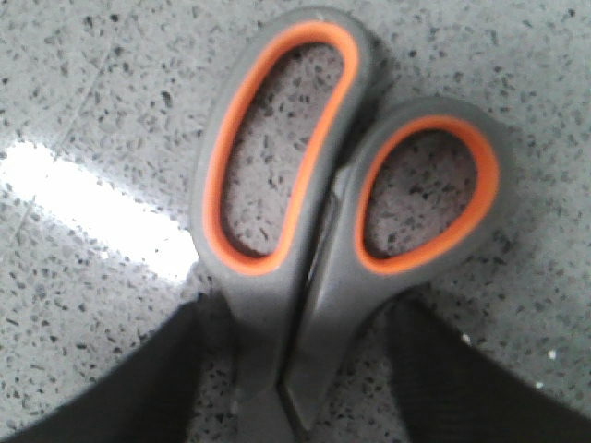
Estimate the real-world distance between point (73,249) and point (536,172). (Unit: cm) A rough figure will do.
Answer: 13 centimetres
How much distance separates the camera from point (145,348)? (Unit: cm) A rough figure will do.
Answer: 9 centimetres
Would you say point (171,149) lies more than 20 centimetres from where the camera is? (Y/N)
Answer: N
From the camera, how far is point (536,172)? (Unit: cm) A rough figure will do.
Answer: 13 centimetres
